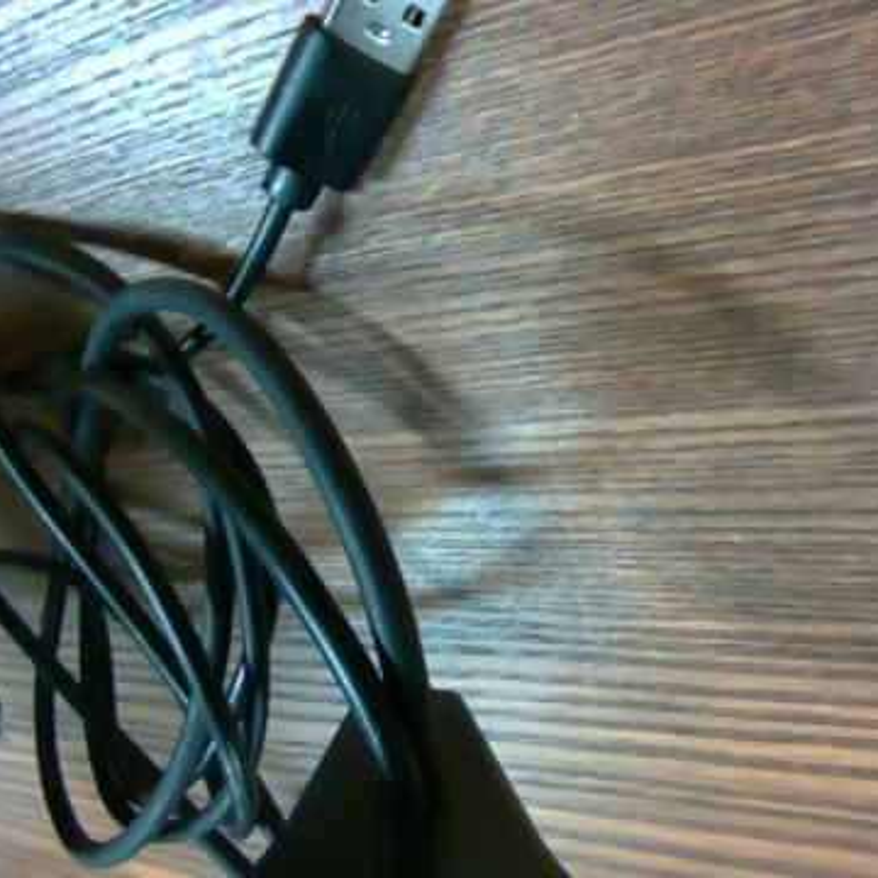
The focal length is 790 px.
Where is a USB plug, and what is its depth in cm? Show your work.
Location: (342, 84)
Opposite edges: (284, 67), (393, 117)
Size in the image = sqrt((393 - 284)^2 + (117 - 67)^2) = 120 px
True size ≈ 1.5 cm
Depth = focal length * true size / size in the image = 790 * 1.5 / 120 = 9.9 cm
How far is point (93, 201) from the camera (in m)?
0.13
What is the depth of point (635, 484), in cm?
11.6
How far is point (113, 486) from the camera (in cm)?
16.2
